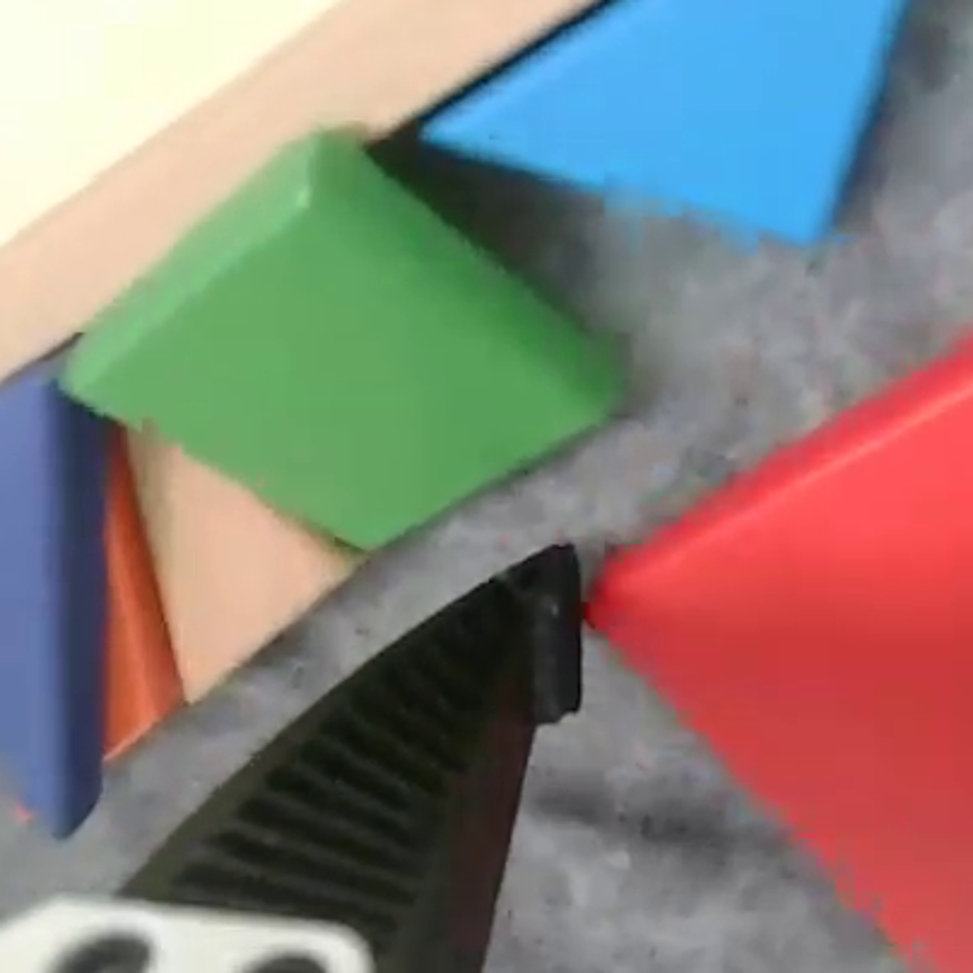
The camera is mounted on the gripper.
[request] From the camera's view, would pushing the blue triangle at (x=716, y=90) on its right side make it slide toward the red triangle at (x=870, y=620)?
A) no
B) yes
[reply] A
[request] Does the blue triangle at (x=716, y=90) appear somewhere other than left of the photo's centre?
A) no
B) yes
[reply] B
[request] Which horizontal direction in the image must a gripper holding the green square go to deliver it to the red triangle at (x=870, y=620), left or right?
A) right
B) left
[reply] A
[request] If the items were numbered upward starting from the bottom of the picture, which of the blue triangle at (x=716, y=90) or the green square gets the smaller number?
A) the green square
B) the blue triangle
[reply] A
